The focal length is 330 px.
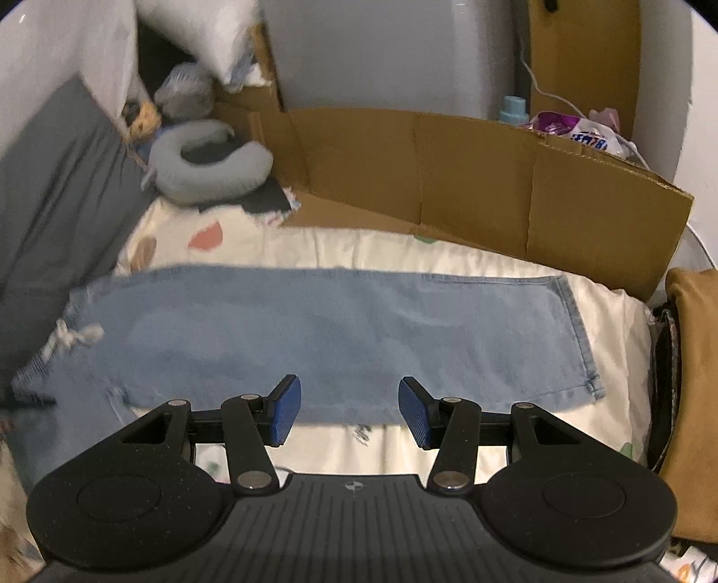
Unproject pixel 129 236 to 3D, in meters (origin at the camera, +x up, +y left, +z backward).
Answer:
(0.164, 0.533, -0.631)

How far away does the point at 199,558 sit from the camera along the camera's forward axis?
0.036 metres

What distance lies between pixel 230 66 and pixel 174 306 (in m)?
0.531

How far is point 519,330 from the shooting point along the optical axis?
0.401m

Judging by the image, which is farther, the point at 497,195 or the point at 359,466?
the point at 497,195

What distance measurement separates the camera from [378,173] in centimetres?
62.3

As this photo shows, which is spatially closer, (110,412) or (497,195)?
(110,412)

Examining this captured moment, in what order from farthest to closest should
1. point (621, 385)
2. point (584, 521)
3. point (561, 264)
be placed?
point (561, 264) → point (621, 385) → point (584, 521)

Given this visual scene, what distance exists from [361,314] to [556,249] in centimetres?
32.9

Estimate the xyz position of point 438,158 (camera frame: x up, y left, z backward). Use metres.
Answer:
(0.252, -0.134, -0.516)

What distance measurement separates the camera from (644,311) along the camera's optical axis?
1.199 feet

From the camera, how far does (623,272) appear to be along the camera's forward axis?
39.5 centimetres

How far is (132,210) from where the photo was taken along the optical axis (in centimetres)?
61.7

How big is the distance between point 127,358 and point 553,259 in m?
0.712

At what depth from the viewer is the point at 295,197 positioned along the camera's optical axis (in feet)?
2.526

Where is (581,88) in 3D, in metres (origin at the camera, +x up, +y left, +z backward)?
(0.463, -0.468, -0.472)

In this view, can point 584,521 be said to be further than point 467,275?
No

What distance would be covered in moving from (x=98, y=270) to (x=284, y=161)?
518 mm

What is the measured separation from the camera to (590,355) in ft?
1.134

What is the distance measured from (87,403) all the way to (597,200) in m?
0.823

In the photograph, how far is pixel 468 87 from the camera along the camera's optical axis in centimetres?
45.0

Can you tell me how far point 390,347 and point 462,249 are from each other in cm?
23.2

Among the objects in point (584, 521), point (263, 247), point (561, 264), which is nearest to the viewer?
point (584, 521)
